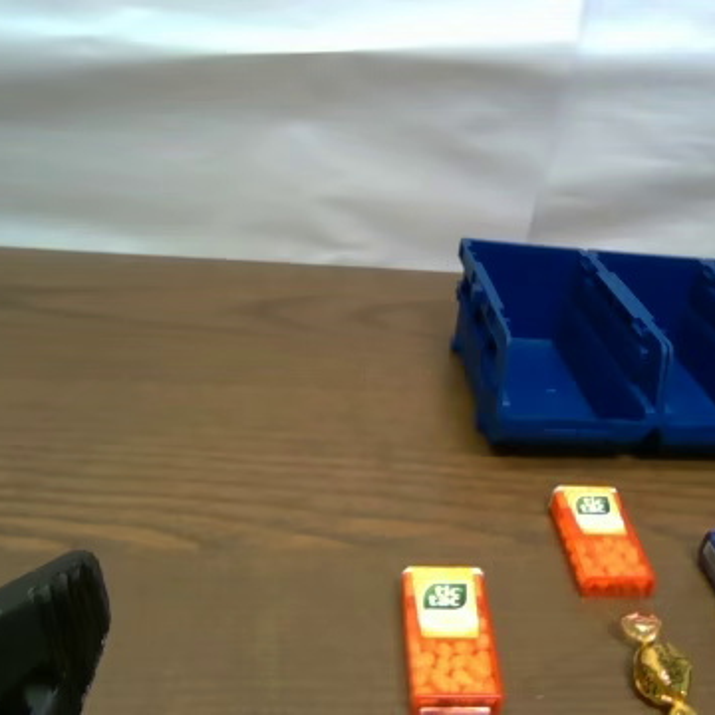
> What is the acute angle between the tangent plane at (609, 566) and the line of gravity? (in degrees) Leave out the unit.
77
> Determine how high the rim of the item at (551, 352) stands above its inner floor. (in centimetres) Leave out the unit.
8.0
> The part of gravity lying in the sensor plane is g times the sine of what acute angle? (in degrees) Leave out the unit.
59
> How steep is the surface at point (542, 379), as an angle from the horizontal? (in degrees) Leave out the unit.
1
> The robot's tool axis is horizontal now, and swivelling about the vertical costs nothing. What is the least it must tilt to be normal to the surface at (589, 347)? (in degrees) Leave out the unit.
3
